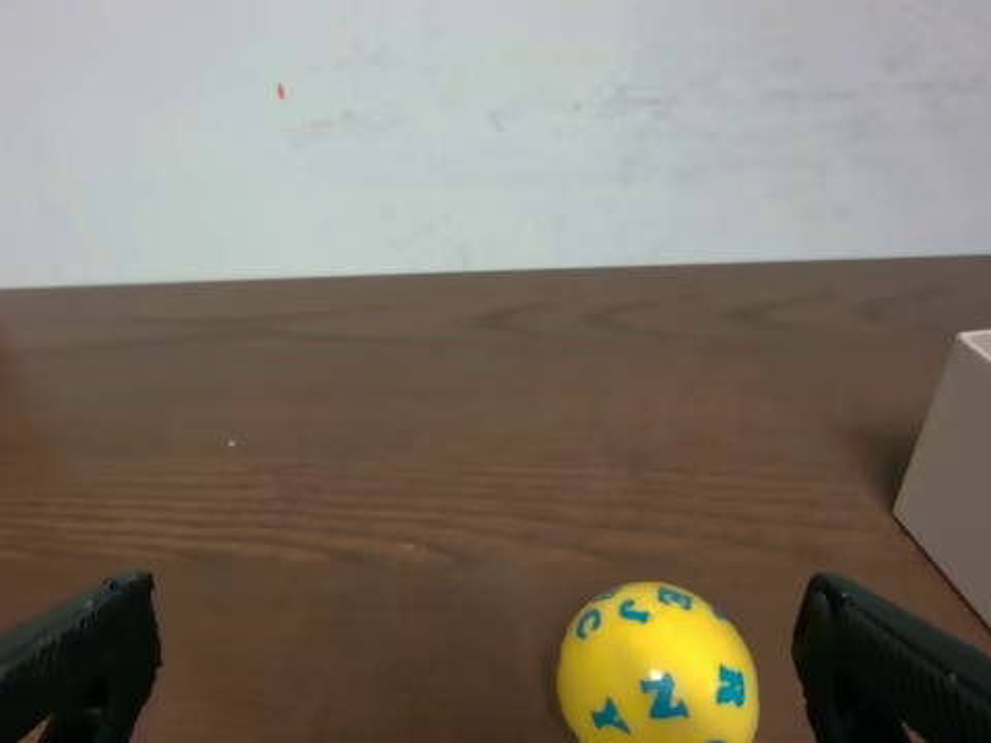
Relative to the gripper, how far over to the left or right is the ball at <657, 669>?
5.8 centimetres to the right.
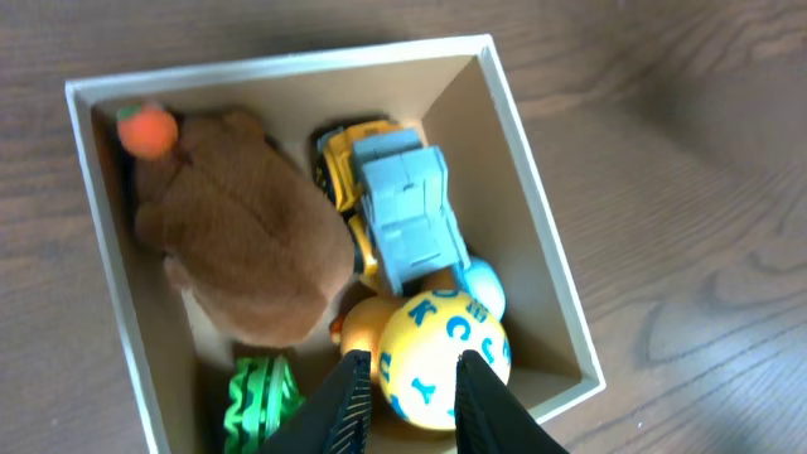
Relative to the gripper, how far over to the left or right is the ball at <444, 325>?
1.7 centimetres to the right.
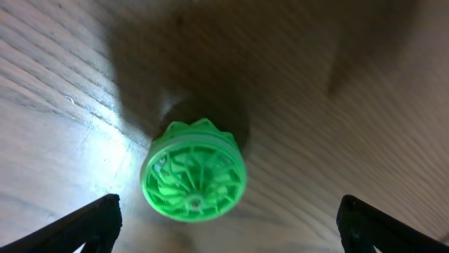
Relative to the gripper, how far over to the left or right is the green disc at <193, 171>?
1.4 centimetres to the left.
